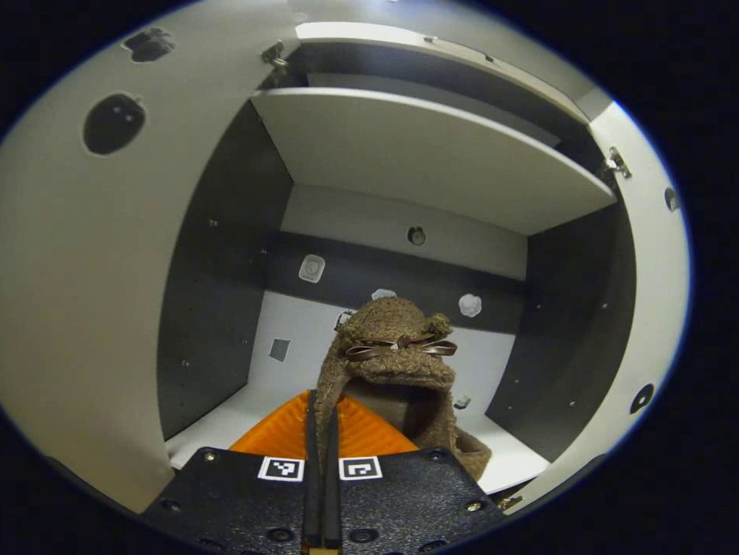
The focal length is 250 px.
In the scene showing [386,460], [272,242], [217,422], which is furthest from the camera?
[272,242]

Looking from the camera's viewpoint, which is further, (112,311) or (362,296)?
(362,296)

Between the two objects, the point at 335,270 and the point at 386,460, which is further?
the point at 335,270

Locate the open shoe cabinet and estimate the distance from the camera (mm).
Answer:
(431, 153), 262 mm

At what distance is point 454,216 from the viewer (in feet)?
1.307

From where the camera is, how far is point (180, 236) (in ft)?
0.451

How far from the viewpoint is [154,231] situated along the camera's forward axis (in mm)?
102

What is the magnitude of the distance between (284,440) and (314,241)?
0.335 meters

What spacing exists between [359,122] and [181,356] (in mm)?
325

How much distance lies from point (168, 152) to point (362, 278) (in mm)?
319

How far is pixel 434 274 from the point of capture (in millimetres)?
389

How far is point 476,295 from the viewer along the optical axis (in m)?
0.394

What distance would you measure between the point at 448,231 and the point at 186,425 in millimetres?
486

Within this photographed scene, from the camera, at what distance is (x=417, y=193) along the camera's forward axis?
1.227 feet

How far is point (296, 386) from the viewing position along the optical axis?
37.6 centimetres

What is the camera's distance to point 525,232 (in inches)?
16.26

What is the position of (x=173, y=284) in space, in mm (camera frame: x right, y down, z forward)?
(-144, 6, 141)

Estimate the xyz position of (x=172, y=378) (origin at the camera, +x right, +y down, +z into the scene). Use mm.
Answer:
(-165, 102, 145)
